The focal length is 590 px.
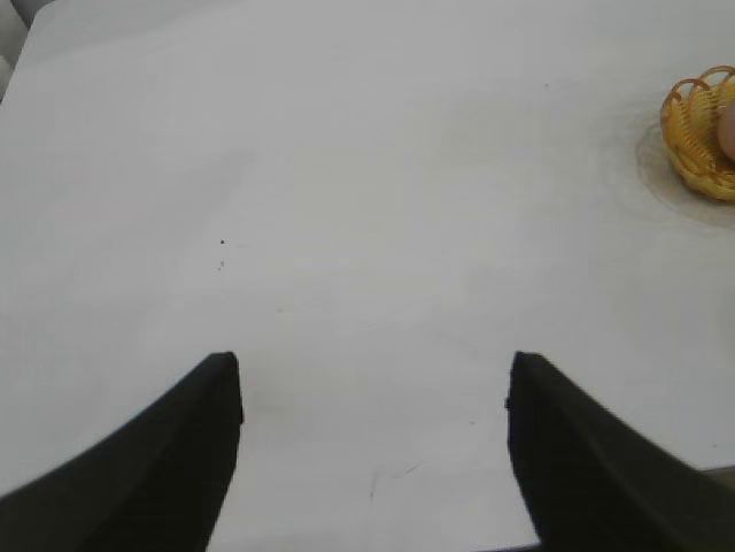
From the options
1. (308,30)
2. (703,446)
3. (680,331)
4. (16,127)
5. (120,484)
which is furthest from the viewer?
(308,30)

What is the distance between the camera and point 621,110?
49.2cm

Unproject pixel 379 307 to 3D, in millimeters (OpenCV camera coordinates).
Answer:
(3, 31, 391)

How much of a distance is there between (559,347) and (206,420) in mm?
309

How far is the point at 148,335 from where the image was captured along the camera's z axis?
0.383m

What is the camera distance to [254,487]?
0.329m

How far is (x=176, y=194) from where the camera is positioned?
45.0 cm

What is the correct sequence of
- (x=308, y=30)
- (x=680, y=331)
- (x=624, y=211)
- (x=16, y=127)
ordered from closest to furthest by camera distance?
(x=680, y=331) → (x=624, y=211) → (x=16, y=127) → (x=308, y=30)

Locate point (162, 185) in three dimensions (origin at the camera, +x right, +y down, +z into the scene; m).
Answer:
(-0.163, -0.058, 0.456)

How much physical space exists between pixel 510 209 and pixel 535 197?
0.023 meters

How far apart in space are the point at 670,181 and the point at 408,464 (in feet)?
0.949

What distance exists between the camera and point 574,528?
9.2 cm

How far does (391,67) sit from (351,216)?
0.173 metres

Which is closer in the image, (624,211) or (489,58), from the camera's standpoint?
(624,211)

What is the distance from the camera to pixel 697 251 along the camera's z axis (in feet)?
1.346

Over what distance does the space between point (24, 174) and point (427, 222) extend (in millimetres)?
316

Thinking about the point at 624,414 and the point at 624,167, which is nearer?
the point at 624,414

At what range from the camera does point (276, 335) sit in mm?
381

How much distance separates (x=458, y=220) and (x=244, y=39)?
0.286 m

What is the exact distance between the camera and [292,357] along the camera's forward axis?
0.372 metres

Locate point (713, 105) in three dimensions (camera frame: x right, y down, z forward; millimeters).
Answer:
(254, -117, 449)

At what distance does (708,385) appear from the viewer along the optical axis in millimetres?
355

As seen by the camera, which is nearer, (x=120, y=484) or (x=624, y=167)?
(x=120, y=484)
